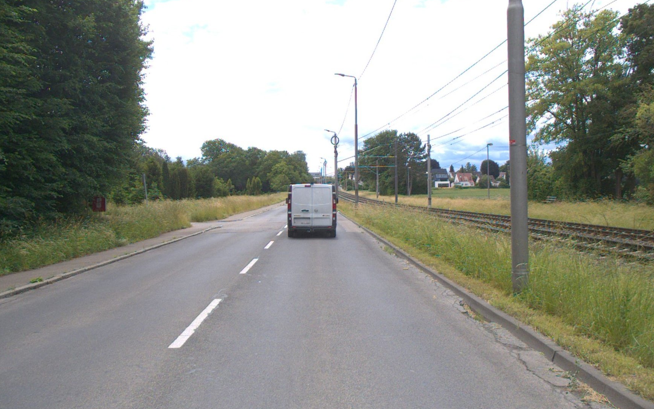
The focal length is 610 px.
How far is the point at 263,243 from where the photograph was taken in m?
19.8

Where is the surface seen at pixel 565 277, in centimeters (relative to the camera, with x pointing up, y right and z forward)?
(-85, 291, 744)

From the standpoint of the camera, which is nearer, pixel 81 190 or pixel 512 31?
pixel 512 31

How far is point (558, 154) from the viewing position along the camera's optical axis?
4975 cm

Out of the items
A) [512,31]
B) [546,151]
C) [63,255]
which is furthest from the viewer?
[546,151]

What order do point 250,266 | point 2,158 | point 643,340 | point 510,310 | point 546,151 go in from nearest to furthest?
point 643,340 → point 510,310 → point 250,266 → point 2,158 → point 546,151

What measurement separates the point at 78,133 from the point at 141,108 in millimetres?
6969

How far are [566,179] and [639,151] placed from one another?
459 inches

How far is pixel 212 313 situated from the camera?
8097 mm

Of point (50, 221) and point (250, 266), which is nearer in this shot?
point (250, 266)

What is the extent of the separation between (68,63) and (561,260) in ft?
64.4

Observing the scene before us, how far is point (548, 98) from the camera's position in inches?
1860

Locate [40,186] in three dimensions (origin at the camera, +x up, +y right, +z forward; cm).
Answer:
(57, -950, 2032)

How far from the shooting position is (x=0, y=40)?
15.5 metres

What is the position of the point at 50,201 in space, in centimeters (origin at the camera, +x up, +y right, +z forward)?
(11, -1032, 2281)

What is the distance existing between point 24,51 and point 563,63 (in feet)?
138

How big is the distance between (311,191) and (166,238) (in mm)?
6730

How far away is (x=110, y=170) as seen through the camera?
24.6 meters

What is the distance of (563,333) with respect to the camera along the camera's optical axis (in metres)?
6.20

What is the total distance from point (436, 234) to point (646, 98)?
27.5m

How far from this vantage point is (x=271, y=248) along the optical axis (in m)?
18.2

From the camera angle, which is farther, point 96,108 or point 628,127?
point 628,127

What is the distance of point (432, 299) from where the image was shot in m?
9.24
